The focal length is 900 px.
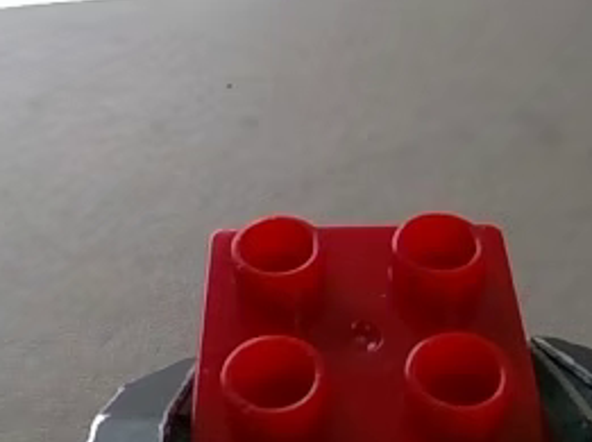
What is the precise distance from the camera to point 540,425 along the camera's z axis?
7.6 centimetres

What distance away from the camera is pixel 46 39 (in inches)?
7.85

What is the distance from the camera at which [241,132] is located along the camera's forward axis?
169mm

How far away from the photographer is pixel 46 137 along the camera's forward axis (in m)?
0.174

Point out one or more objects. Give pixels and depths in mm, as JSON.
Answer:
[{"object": "red cube", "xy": [364, 400], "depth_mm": 77}]

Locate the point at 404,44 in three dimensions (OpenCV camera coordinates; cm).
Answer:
(2.2, -3.6, 18.6)

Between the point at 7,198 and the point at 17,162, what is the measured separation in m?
0.010

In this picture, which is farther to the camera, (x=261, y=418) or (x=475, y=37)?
(x=475, y=37)

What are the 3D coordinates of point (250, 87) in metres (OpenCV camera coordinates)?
(-0.009, -0.026, 0.180)

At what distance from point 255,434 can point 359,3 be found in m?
0.143

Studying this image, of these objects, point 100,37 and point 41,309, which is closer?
point 41,309

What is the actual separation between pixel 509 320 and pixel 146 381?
0.035 metres

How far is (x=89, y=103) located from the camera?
18.1cm

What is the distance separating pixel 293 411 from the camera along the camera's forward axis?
0.071 m

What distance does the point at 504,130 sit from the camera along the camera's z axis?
0.537 feet

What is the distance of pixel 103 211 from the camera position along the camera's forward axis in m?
0.156

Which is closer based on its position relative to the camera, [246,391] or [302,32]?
[246,391]

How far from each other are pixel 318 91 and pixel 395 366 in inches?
4.10
